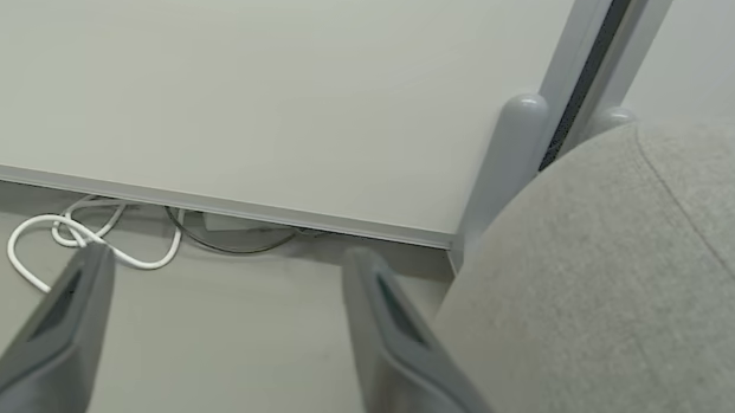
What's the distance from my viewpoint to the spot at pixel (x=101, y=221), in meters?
0.656 m
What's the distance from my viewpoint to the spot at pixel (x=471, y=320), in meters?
0.303 m
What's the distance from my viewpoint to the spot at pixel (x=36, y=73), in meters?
0.530 m
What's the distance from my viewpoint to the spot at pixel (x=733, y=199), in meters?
0.223 m
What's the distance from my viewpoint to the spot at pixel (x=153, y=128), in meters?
0.570 m
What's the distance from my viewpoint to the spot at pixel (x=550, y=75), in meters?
0.568 m
